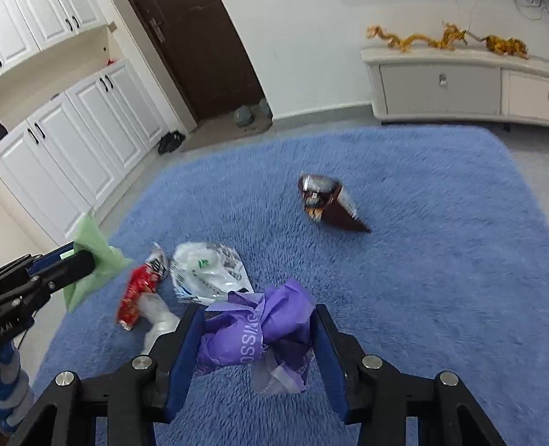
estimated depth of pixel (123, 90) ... 1711 mm
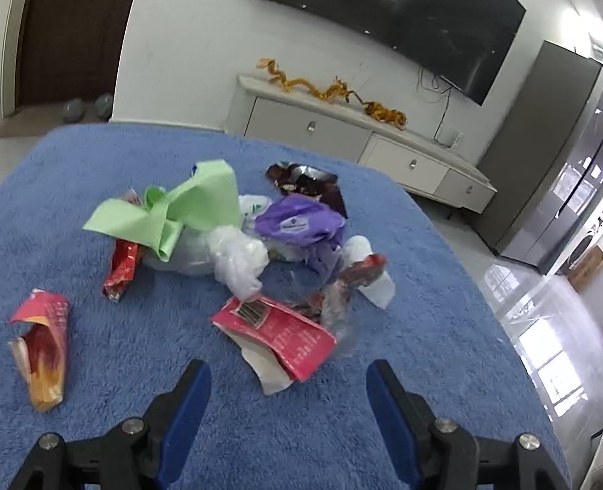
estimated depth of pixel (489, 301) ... 1397 mm
